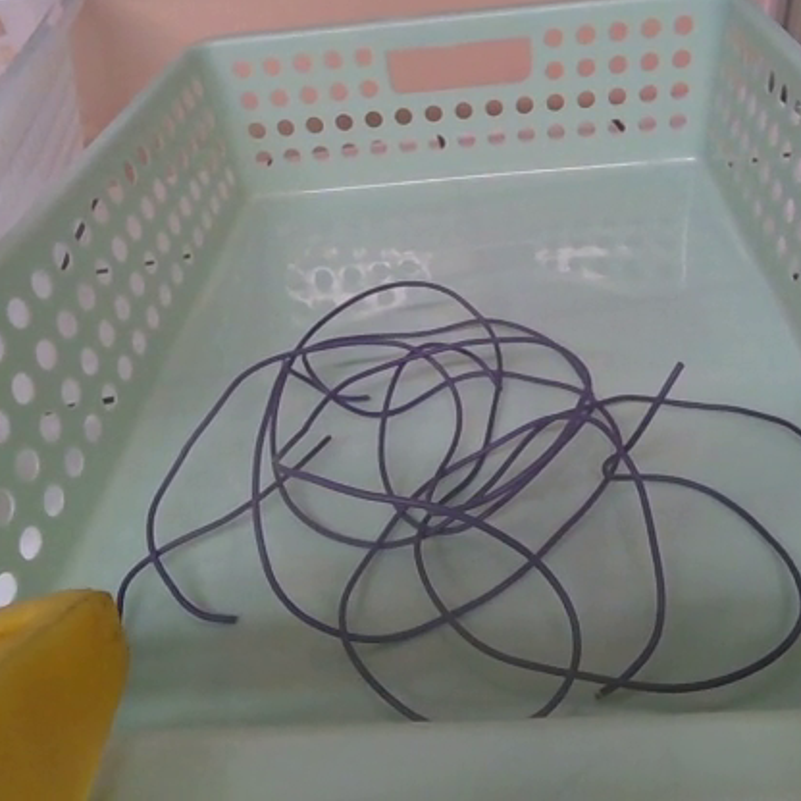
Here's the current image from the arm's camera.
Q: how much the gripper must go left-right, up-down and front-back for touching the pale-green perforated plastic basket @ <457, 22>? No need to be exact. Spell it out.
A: Three millimetres to the left, fifty-two millimetres up and two hundred ninety-two millimetres forward.
